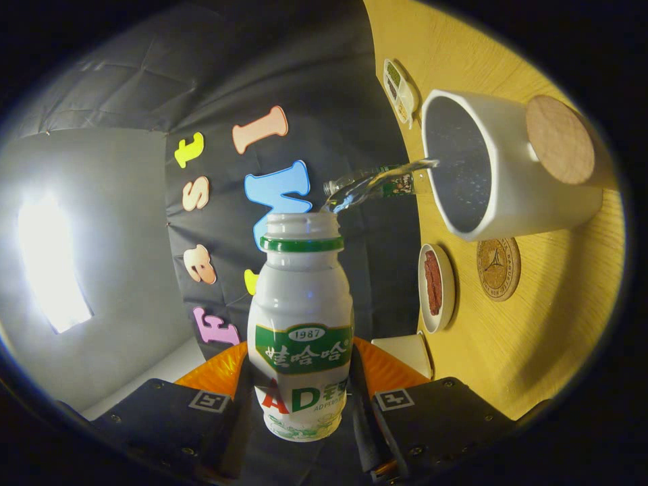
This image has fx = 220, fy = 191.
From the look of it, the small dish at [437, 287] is 355 mm from the camera.
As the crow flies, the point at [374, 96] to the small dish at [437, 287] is 782 mm.
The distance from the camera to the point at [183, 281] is 1075 mm.
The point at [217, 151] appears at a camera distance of 908 mm.
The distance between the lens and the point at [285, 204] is 816 mm.
